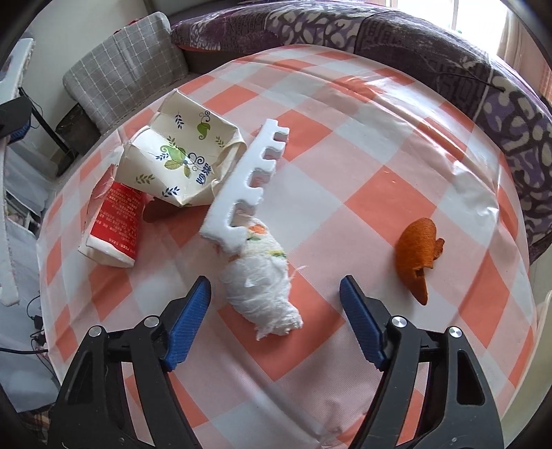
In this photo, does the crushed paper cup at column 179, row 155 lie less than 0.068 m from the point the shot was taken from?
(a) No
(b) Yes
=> a
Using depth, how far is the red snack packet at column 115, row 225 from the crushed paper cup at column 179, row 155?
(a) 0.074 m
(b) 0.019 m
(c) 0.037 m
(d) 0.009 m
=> a
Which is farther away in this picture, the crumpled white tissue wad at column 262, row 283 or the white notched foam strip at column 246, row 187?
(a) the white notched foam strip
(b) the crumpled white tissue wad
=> a
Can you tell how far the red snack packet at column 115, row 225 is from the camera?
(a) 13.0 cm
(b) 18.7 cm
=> a
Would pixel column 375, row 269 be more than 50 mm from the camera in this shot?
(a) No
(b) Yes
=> b
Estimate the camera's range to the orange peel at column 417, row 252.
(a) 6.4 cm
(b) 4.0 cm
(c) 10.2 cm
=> c
